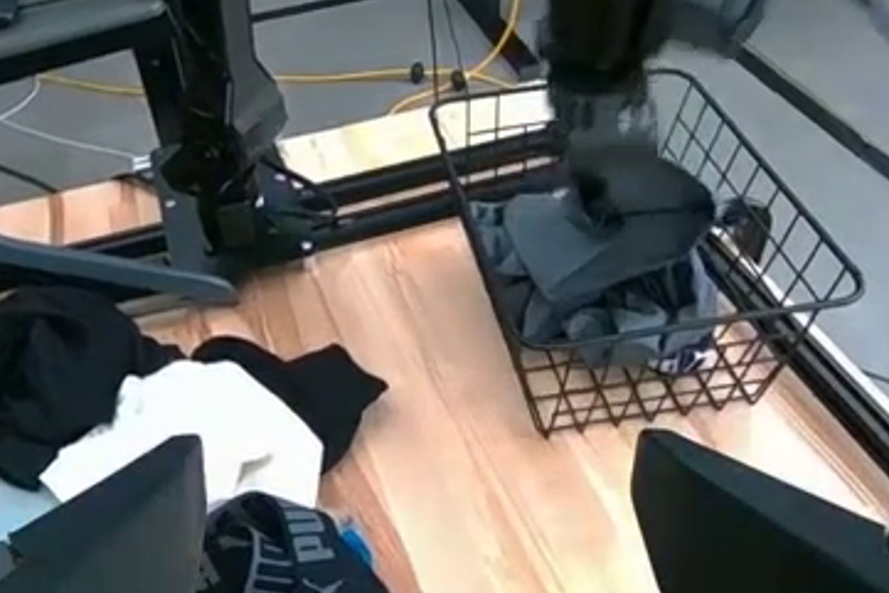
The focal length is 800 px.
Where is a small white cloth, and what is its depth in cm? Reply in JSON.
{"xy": [198, 399], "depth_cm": 55.0}
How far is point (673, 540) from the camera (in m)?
0.095
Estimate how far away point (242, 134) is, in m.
0.614
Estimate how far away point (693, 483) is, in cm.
9.0
